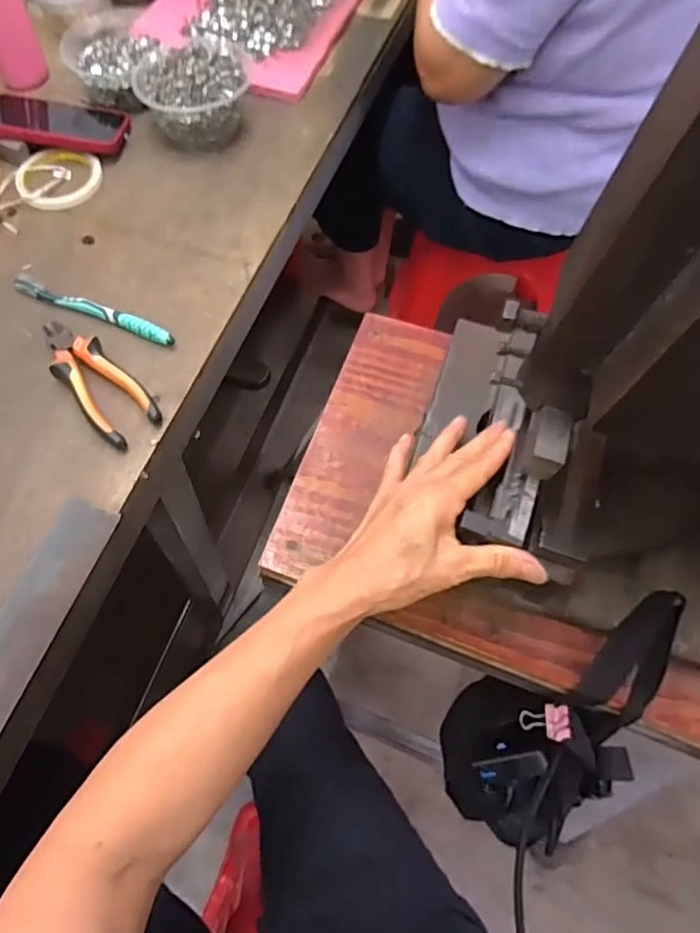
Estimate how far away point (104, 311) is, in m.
0.552
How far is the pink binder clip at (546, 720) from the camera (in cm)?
46.3
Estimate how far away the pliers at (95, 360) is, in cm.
51.9
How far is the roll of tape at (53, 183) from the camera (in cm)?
64.7
